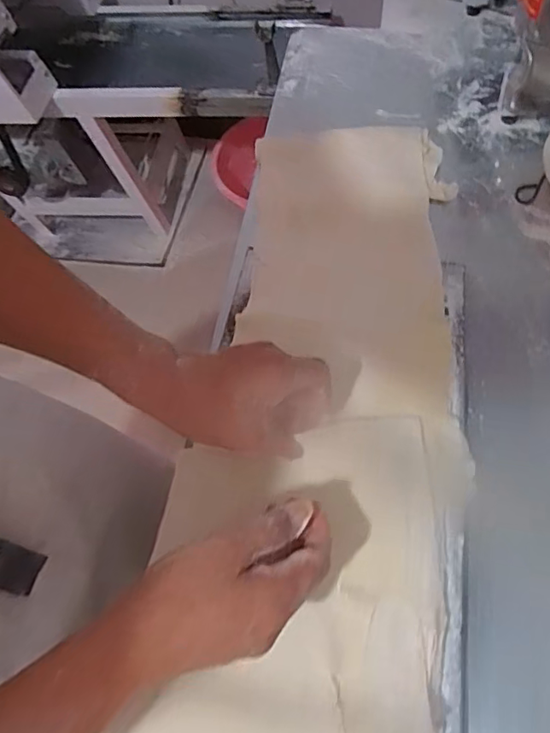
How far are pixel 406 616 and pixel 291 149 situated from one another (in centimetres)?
54.6

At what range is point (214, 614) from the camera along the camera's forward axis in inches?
14.11

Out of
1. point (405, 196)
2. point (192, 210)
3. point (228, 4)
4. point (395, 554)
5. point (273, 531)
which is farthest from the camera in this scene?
point (192, 210)

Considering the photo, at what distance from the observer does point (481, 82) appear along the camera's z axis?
684 mm

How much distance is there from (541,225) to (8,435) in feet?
2.01

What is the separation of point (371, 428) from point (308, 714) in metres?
0.21

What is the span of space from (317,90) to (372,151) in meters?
0.20

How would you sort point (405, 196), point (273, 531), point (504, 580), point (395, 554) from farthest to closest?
point (405, 196) → point (504, 580) → point (395, 554) → point (273, 531)

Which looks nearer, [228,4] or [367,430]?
[367,430]

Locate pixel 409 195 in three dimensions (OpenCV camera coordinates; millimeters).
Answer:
(172, -223, 606)

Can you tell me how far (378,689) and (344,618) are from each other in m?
0.05

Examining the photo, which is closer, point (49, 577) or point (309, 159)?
point (49, 577)

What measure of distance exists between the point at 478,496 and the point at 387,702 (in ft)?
0.64

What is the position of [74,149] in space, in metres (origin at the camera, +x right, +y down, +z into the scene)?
(-0.534, -0.613, 1.422)

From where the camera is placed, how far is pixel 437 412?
50.5 centimetres

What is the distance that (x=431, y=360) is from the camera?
523mm

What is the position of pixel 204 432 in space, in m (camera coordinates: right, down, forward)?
(-0.046, 0.039, 0.419)

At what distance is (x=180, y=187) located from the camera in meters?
1.78

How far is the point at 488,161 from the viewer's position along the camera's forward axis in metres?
0.63

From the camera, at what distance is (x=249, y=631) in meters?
0.37

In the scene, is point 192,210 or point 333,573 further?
point 192,210

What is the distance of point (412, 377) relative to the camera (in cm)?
51.8

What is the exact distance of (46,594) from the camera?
23.08 inches
